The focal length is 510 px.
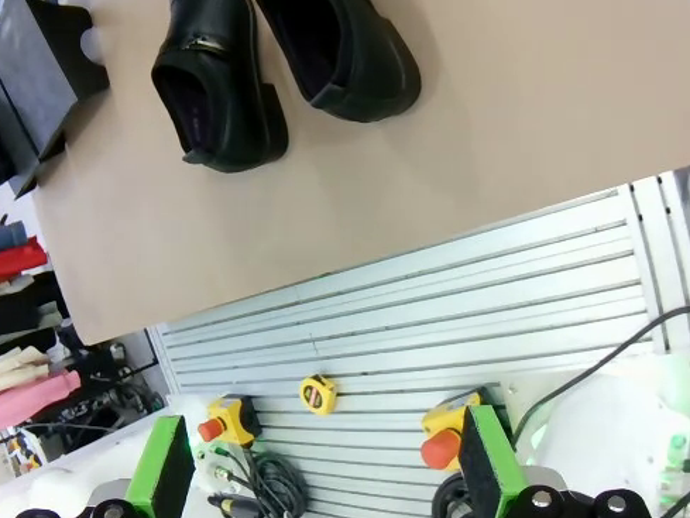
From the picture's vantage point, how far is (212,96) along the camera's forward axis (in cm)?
44.0

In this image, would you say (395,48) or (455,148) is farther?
(455,148)

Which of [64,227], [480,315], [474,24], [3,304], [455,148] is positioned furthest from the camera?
[3,304]

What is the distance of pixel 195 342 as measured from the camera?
0.985 metres

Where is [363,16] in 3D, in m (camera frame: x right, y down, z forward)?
(0.015, -0.173, 0.338)

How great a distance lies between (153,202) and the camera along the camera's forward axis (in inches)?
27.20

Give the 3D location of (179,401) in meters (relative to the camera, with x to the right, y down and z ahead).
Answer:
(-0.368, 0.319, 1.074)

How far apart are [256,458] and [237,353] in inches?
8.62

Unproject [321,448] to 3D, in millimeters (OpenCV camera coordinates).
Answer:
(-38, 318, 822)

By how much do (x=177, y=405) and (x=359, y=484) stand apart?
48.6 centimetres

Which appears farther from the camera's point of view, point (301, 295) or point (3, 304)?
point (3, 304)

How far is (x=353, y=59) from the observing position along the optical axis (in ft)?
1.089

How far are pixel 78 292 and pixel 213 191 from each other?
22.52 inches

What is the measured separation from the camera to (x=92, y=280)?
90.5 cm

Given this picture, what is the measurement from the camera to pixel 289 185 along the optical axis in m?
0.518

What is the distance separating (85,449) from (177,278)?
5.658 ft

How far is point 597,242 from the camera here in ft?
1.536

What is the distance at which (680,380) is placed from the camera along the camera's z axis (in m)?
0.425

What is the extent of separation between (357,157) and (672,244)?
0.312 metres

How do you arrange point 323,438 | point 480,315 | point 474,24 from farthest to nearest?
1. point 323,438
2. point 480,315
3. point 474,24

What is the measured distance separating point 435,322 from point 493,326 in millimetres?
77

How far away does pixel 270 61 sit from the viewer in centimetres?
48.9

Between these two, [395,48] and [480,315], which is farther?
[480,315]
